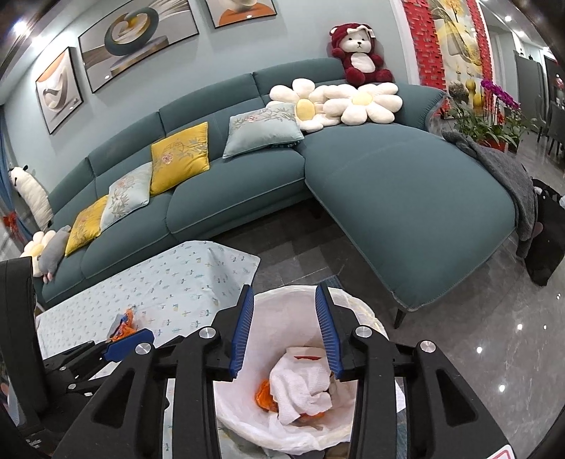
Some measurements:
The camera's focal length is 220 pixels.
Operator: The surface at column 279, row 114 is how far from the camera? Roughly is fine.
Robot: 106 cm
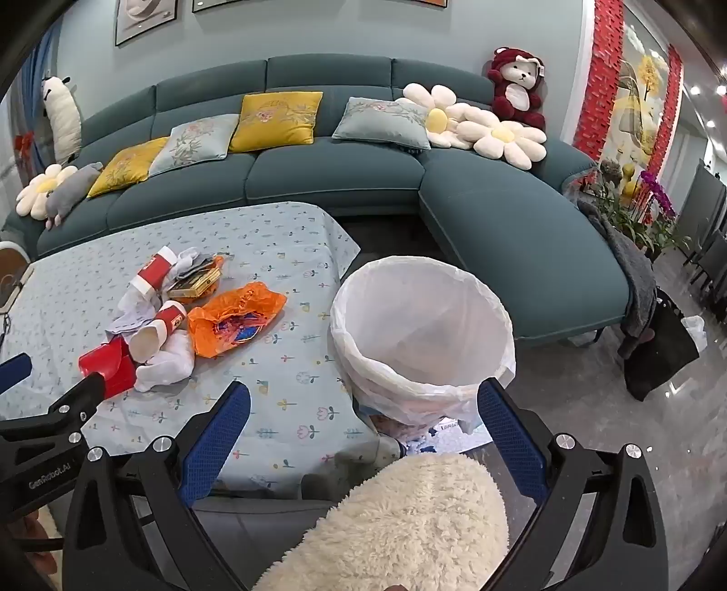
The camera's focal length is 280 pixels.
Operator: The surface at column 340, row 359 is how far from the camera? Roughly is fine.
Robot: 33 cm
